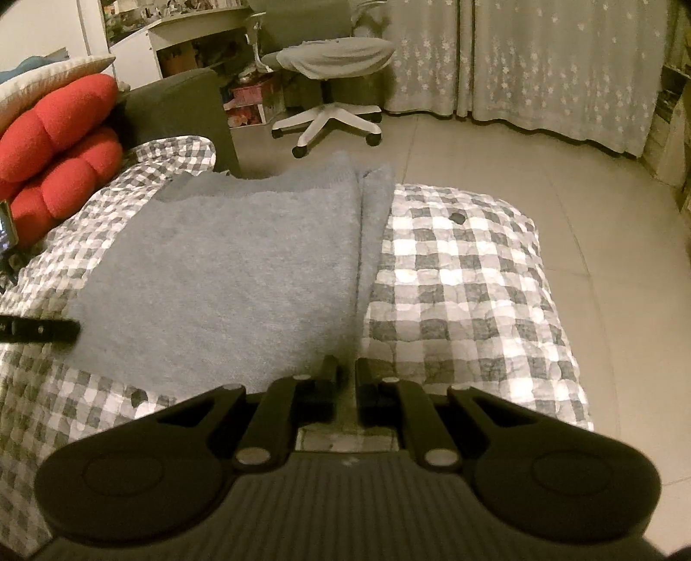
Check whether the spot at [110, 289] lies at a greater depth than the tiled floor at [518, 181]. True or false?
False.

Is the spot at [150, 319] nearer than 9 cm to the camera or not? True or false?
False.

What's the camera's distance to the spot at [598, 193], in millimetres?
Approximately 1037 mm.

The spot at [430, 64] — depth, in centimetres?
Approximately 132.0 cm.

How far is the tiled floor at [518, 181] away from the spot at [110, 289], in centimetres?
Approximately 130.8 cm.

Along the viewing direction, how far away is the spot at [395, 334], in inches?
Approximately 8.1 in.

